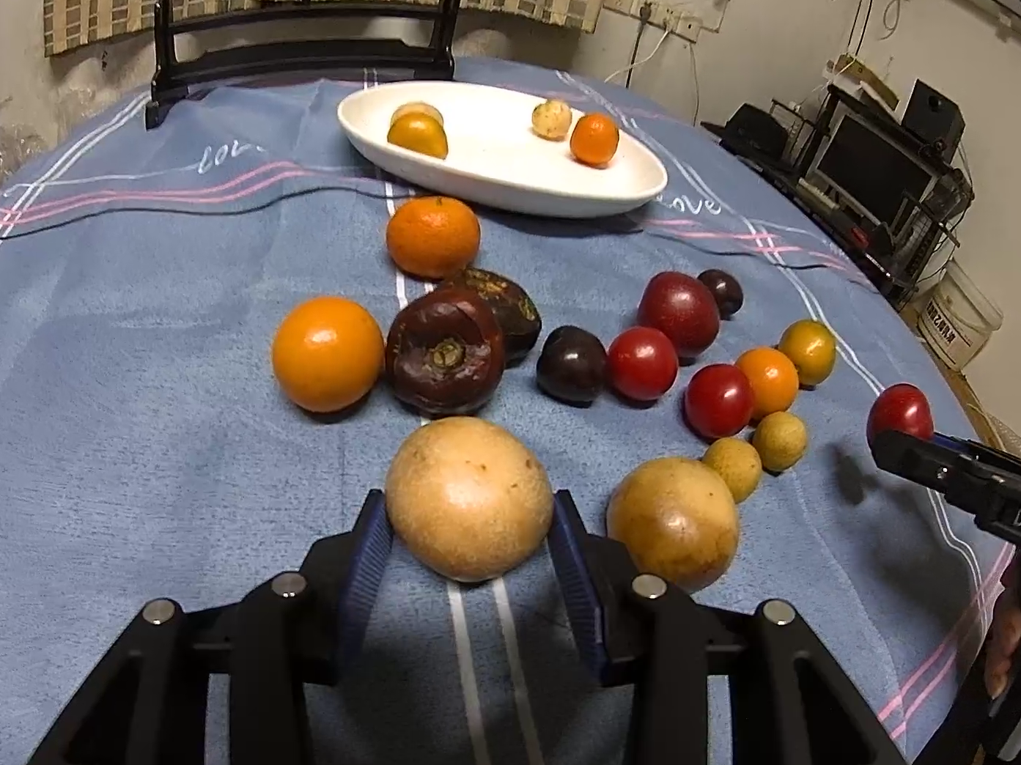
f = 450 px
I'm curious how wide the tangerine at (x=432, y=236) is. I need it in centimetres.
about 4.4 cm

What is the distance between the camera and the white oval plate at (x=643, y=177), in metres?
about 0.310 m

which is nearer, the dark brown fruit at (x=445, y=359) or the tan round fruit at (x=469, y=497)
the tan round fruit

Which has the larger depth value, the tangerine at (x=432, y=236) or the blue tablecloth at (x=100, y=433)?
the tangerine

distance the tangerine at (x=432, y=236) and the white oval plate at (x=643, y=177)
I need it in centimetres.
about 21.8 cm

